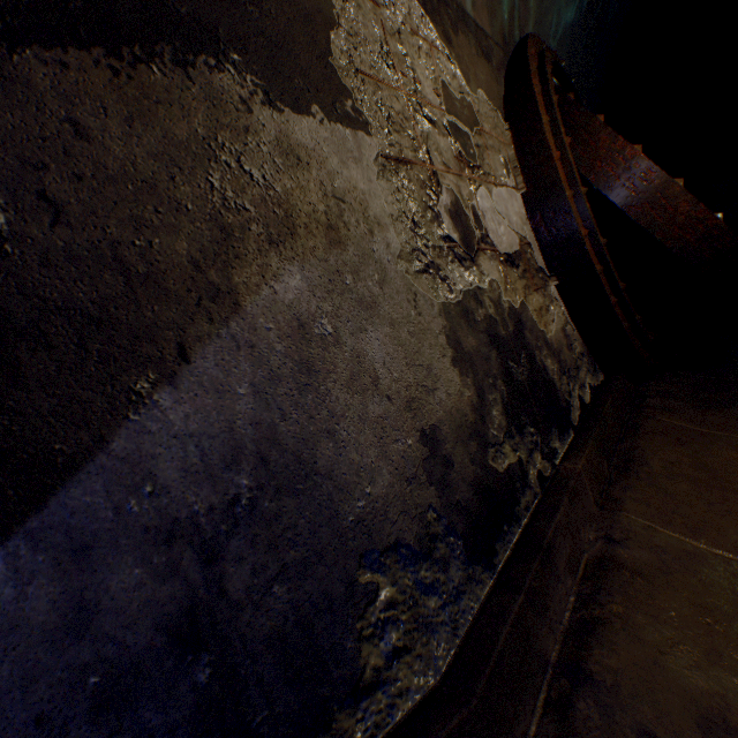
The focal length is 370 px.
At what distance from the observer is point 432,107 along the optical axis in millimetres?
1719

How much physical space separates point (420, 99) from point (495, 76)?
1.31 meters

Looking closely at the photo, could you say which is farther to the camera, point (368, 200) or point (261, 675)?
point (368, 200)

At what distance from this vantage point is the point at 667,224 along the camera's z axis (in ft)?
7.54

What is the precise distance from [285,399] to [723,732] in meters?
1.39

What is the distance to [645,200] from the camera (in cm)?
229

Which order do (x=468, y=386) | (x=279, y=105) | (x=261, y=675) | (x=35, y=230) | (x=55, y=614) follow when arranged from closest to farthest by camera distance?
(x=55, y=614) → (x=35, y=230) → (x=261, y=675) → (x=279, y=105) → (x=468, y=386)

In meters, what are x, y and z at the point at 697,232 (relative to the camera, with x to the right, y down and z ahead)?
(2.02, -0.84, 2.27)

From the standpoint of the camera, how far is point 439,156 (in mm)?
1673

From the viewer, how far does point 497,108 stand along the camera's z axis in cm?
244

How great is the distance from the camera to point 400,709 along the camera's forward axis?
877mm

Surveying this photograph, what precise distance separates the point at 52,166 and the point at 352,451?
84 centimetres

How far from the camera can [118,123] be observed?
30.0 inches

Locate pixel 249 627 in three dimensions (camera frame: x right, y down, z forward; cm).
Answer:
(-24, 53, 76)

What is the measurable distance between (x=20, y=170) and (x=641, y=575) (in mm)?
2108

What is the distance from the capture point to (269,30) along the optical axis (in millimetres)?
1031

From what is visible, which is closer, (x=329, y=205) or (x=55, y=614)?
(x=55, y=614)

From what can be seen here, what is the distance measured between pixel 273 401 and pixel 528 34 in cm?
356

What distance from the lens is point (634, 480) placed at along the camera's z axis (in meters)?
1.88

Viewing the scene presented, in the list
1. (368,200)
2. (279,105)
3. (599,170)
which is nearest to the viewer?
(279,105)

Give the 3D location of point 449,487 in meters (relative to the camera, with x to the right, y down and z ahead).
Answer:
(0.25, 0.37, 1.15)

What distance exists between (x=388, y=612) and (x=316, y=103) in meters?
1.43

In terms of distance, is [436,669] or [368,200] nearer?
[436,669]
